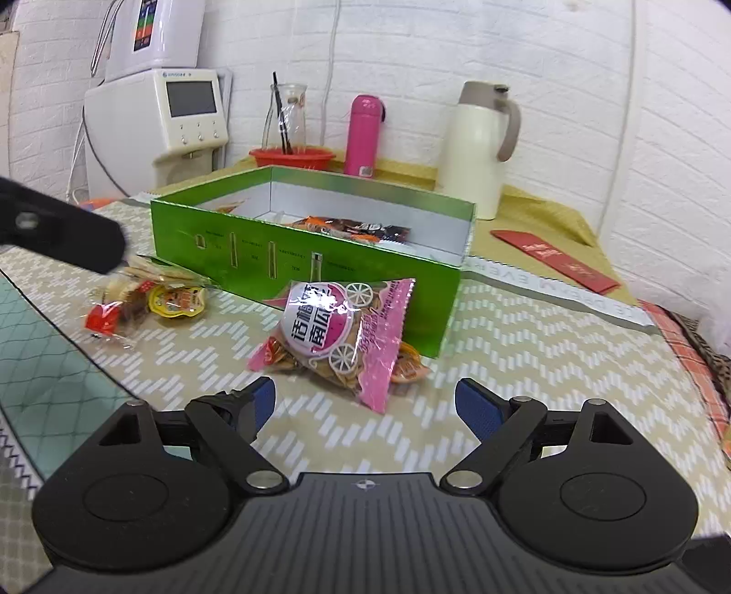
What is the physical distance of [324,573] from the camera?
0.033m

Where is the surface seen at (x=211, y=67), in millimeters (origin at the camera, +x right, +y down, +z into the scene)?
(-439, -652, 734)

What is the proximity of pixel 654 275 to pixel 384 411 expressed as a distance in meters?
0.801

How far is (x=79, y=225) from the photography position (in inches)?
3.13

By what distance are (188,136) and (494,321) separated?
2.526 feet

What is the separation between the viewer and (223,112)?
763 millimetres

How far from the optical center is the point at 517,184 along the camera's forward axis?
650 millimetres

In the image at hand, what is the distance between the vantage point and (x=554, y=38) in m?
0.473

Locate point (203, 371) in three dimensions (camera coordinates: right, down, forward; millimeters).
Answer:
(-101, 46, 192)

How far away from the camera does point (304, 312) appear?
0.612 ft

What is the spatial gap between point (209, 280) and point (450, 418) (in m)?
0.213

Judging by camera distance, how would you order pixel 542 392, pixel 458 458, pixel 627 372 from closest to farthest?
pixel 458 458 < pixel 542 392 < pixel 627 372

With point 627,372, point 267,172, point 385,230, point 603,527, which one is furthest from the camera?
point 267,172

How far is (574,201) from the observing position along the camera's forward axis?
619 mm

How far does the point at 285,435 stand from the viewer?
16.3 cm

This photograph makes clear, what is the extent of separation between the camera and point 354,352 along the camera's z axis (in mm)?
185

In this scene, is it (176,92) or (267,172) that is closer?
(267,172)

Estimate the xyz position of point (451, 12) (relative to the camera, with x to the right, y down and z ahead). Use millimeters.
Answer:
(182, -606, 520)

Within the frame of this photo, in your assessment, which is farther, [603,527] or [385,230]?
[385,230]

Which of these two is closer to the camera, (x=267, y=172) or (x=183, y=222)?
(x=183, y=222)

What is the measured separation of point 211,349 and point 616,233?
2.591 feet

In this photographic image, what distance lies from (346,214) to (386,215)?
5.3cm

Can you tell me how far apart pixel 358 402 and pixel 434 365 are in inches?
2.50
